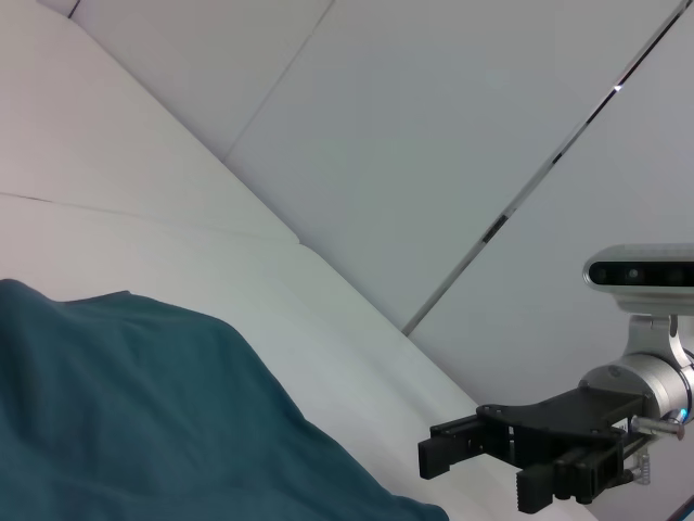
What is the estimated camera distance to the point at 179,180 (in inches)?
29.81

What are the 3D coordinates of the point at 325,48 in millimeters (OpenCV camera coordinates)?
(-18, -291, 892)

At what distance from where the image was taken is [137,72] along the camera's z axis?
1.030m

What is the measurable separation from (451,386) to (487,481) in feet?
0.615

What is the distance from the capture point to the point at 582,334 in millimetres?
764

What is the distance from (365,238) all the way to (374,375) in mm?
262

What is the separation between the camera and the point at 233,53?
955 mm

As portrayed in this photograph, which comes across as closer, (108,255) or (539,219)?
(108,255)

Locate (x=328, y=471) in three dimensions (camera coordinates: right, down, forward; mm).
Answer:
(-8, 135, 434)

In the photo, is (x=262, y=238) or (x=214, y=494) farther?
(x=262, y=238)

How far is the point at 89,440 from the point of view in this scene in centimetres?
31.8

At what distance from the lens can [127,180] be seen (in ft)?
2.113

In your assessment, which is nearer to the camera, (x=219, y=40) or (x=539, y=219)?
(x=539, y=219)

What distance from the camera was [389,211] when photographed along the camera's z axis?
85.8cm

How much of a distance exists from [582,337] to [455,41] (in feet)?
1.266

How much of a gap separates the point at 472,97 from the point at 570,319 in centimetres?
29.1

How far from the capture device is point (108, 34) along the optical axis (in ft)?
3.454

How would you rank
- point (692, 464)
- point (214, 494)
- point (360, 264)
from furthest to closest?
point (360, 264) → point (692, 464) → point (214, 494)

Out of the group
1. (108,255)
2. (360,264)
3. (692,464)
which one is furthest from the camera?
(360,264)

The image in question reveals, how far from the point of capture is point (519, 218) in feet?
2.593

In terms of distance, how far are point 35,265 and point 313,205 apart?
52.0 cm

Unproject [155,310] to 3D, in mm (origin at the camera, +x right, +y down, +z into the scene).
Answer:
(-128, 32, 463)

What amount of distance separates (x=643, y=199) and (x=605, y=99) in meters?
0.120
